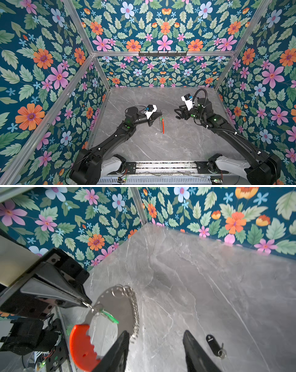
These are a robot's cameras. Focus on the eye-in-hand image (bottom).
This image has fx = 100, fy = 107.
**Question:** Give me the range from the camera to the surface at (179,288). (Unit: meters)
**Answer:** 0.403 meters.

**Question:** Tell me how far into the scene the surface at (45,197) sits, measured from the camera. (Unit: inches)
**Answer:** 17.9 inches.

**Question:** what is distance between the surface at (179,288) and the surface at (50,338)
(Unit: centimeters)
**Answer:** 50.4 centimeters.

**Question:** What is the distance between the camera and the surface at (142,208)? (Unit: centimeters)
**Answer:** 75.2 centimeters.

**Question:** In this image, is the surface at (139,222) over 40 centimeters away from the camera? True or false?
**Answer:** True.

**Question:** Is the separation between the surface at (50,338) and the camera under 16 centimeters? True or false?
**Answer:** False.

